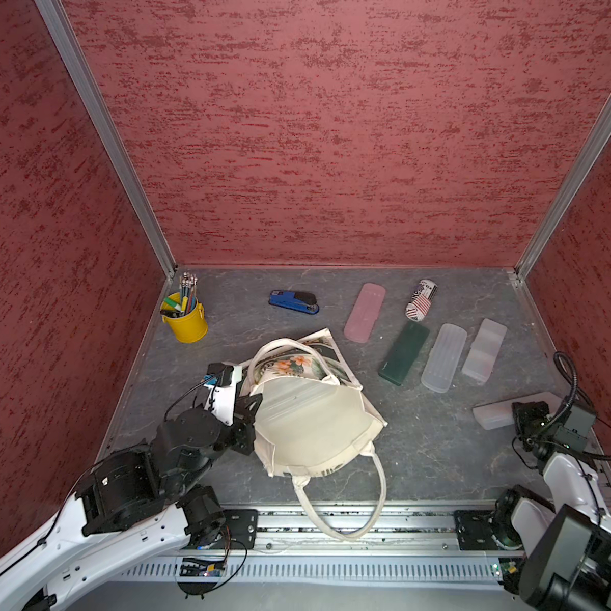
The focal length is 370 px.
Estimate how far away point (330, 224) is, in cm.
112.3
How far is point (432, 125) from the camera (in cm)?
88.9
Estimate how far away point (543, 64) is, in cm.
79.3
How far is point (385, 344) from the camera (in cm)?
104.7
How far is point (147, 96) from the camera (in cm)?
84.8
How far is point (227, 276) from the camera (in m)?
1.206
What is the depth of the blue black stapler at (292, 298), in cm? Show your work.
Actual size ≈ 15.8 cm
Endpoints: (267, 294), (317, 303)
Size in pixels = √((317 − 267)² + (303 − 294)²) = 51 px
Distance = focal length × actual size / size in pixels = 370 × 15.8 / 51 = 114.6 cm
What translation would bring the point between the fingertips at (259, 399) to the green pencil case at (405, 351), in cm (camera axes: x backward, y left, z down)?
-36.4, -33.8, -3.9
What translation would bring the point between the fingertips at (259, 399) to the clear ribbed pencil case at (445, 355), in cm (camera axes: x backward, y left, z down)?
-34.8, -44.5, -3.1
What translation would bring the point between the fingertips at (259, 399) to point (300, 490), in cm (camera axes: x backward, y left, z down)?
-3.6, -7.1, 18.3
